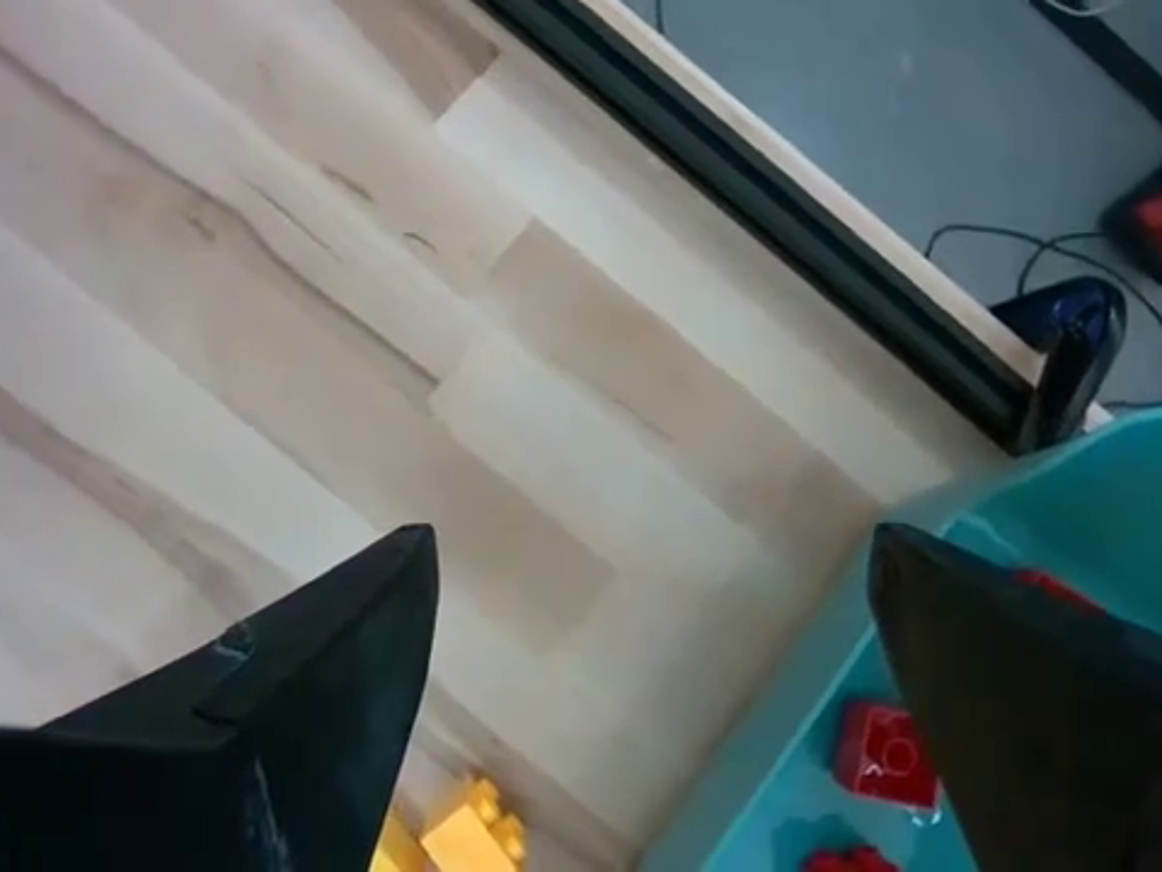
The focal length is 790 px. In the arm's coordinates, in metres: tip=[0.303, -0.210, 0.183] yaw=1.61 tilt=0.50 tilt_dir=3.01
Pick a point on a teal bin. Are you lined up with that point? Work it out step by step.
Teal bin: pixel (1100, 512)
Going straight down, the gripper lands at: (581, 547)
Gap right in the picture ≈ 0.181 m
Gap up in the picture ≈ 0.013 m
Picture right, in the arm's axes = (cos(yaw), sin(yaw)) = (cos(1.61), sin(1.61)) = (-0.039, 0.999)
Picture up, in the arm's axes = (-sin(yaw), cos(yaw)) = (-0.999, -0.039)
Move = gap right · picture right + gap up · picture up = 0.181 · (-0.039, 0.999) + 0.013 · (-0.999, -0.039) = (-0.020, 0.180) m
Target = tip + move = (0.303, -0.210) + (-0.020, 0.180) = (0.283, -0.030) m
Distance to move = √((-0.020)² + 0.180²) = 0.181 m
Lined up (within 0.02 m)? 0.181 ≥ 0.02, so no
